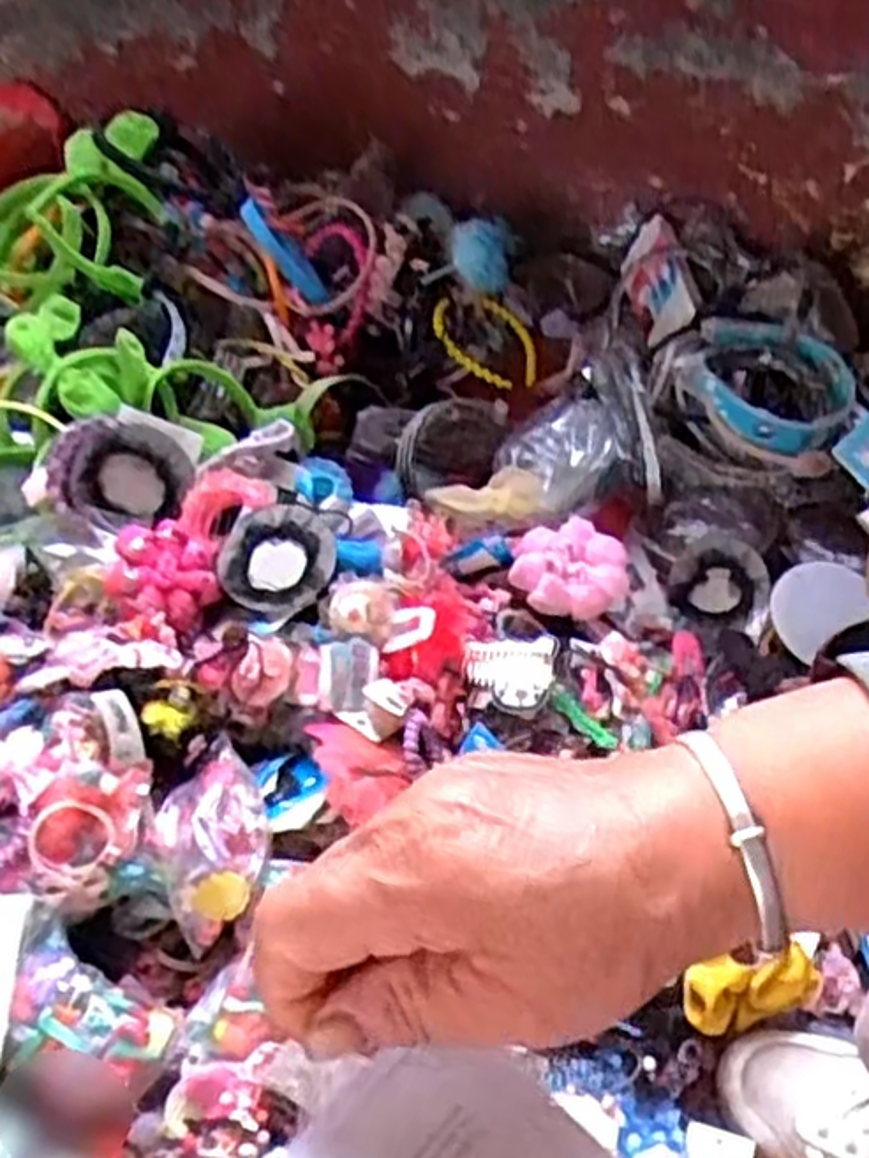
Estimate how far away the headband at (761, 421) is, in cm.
103.2
